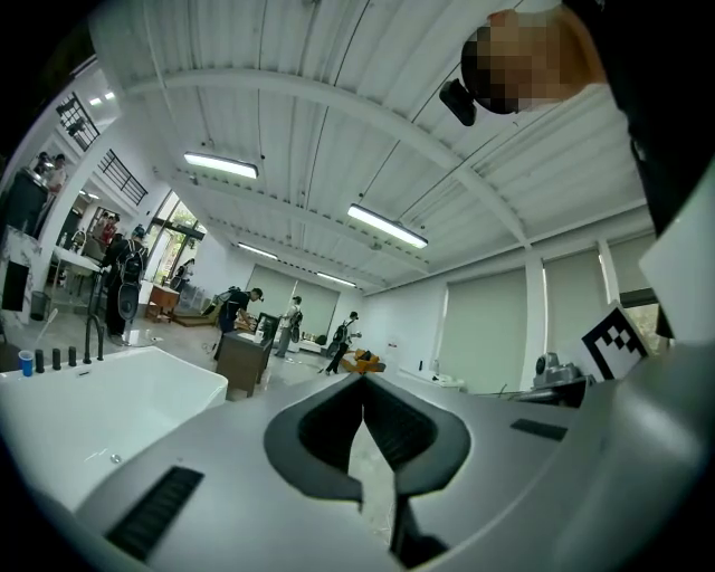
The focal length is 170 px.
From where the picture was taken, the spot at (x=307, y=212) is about 265.0 centimetres away.
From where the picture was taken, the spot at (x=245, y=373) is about 150.1 centimetres away.
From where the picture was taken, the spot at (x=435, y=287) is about 343.1 centimetres away.
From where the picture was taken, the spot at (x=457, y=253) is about 276.9 centimetres away.
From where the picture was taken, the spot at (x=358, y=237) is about 291.6 centimetres away.
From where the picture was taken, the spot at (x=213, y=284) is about 424.7 centimetres away.
